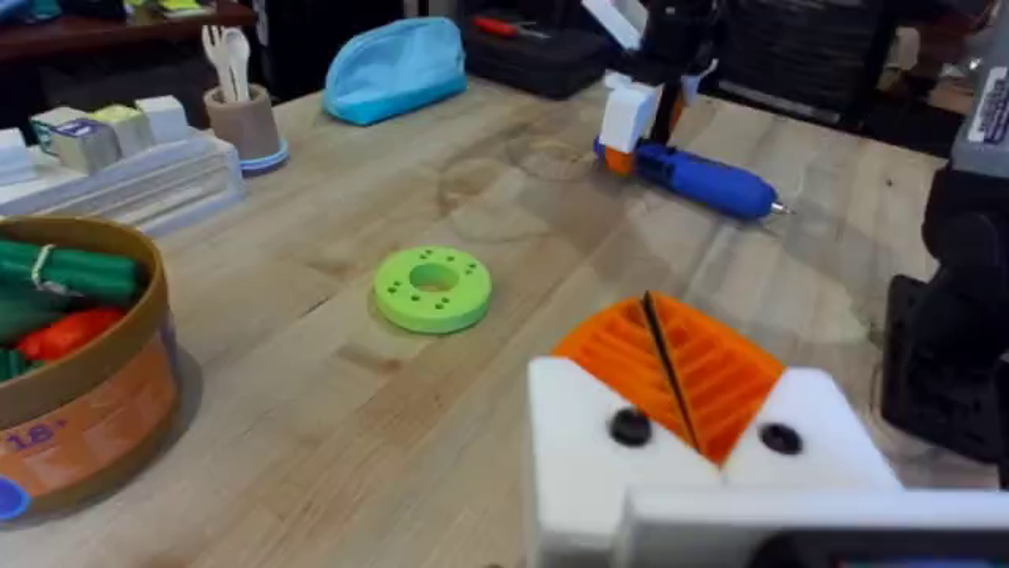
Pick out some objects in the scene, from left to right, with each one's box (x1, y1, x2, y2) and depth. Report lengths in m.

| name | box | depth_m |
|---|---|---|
| green rolled bag | [0, 240, 142, 308] | 0.302 |
| small box | [30, 106, 87, 156] | 0.440 |
| small box | [52, 118, 121, 174] | 0.434 |
| small box | [90, 104, 153, 158] | 0.467 |
| small box | [136, 96, 191, 144] | 0.490 |
| white plastic fork | [202, 25, 238, 103] | 0.551 |
| brown cup | [203, 84, 281, 161] | 0.548 |
| light blue pouch | [323, 17, 467, 126] | 0.710 |
| green ring | [372, 246, 492, 334] | 0.451 |
| black case | [460, 16, 612, 99] | 0.790 |
| red screwdriver | [473, 16, 550, 39] | 0.834 |

